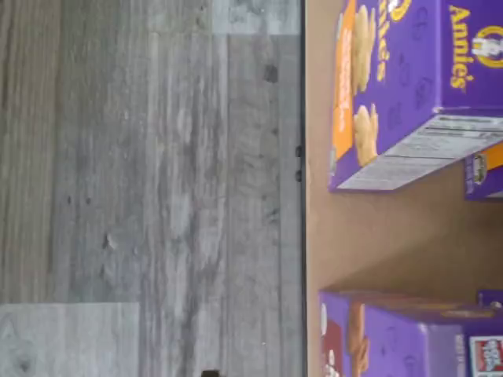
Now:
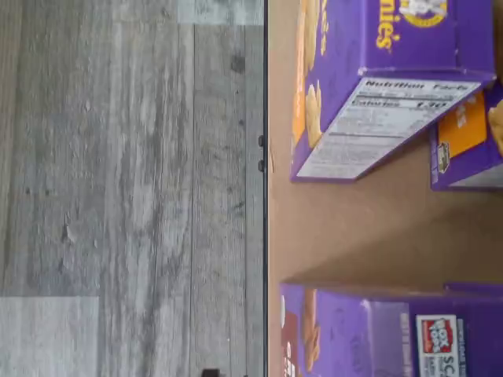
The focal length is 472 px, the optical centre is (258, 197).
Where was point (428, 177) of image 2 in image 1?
[462, 186]
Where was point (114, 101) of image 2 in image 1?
[151, 111]
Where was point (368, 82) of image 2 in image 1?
[441, 118]
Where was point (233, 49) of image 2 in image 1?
[265, 58]
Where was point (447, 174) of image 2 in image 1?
[484, 186]
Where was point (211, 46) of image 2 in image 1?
[244, 56]
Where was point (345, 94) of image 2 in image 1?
[413, 125]
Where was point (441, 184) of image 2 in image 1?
[477, 195]
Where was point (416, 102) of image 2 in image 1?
[479, 133]
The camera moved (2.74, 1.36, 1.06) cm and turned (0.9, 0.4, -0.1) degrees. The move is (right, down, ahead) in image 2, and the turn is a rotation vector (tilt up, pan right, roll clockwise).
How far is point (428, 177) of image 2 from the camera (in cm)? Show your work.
Match in image 1: (462, 186)
Lens distortion: small
With the camera's turn undone = (462, 186) rotated by (-0.9, -0.4, 0.1) degrees = (458, 194)
Parallax in x = 458 - 428 = 30 px
Pixels from centre = 458 - 258 = 200 px
Depth = (focal length * move right - pixels from centre * move ahead) / parallax = (472 * 2.74 - 200 * 1.06) / 30 = (1293.28 - 212) / 30 = 1081.28 / 30 = 36.0 cm
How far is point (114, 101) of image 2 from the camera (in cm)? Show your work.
Match in image 1: (151, 111)
Lens distortion: small
With the camera's turn undone = (151, 111) rotated by (-0.9, -0.4, 0.1) degrees = (148, 118)
Parallax in x = 148 - 114 = 34 px
Pixels from centre = 148 - 258 = -110 px
Depth = (focal length * move right - pixels from centre * move ahead) / parallax = (472 * 2.74 - (-110) * 1.06) / 34 = (1293.28 - (-116.6)) / 34 = 1409.88 / 34 = 41.5 cm
